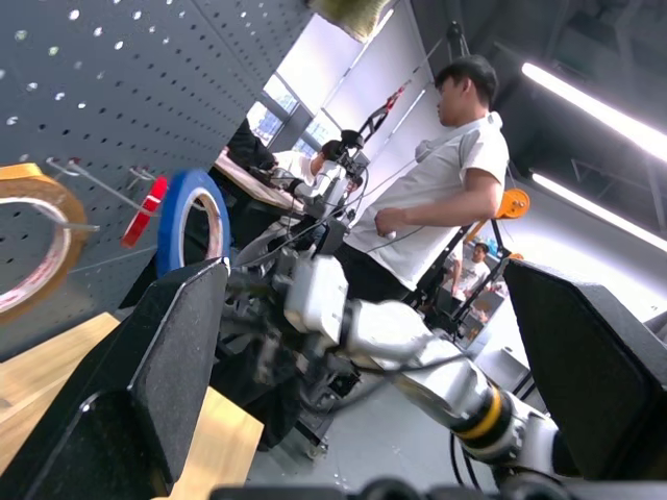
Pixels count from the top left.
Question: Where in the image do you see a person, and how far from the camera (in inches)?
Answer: 448,177, 46.5 inches

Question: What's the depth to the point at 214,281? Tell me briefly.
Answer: About 3.9 inches from the camera.

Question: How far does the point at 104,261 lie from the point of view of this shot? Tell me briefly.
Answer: About 20.6 inches from the camera.

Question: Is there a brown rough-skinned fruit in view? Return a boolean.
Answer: False

